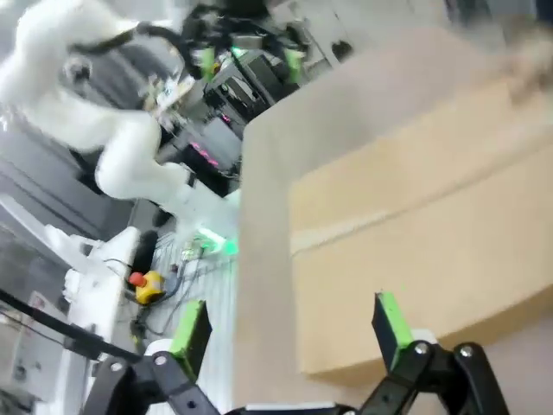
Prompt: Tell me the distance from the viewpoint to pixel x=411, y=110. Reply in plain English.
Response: Pixel x=411, y=110 is at a depth of 0.531 meters.

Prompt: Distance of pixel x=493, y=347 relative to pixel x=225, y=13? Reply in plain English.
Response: In the real scene, pixel x=225, y=13 and pixel x=493, y=347 are separated by 0.462 meters, point to point.

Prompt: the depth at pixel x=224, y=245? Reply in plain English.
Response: Along the camera's viewing axis, pixel x=224, y=245 is 0.663 meters out.

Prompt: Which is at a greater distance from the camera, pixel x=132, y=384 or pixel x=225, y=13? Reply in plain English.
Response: Depth comparison of pixel x=132, y=384 and pixel x=225, y=13: the farther is pixel x=225, y=13.

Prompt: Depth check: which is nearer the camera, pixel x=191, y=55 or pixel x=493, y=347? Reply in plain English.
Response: From the camera's viewpoint, the closer of pixel x=191, y=55 and pixel x=493, y=347 is pixel x=493, y=347.

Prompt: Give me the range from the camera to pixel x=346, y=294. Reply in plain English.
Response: Pixel x=346, y=294 sits 0.280 meters from the camera.

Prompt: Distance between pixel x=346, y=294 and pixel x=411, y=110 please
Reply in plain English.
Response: The Euclidean distance from pixel x=346, y=294 to pixel x=411, y=110 measures 0.418 meters.

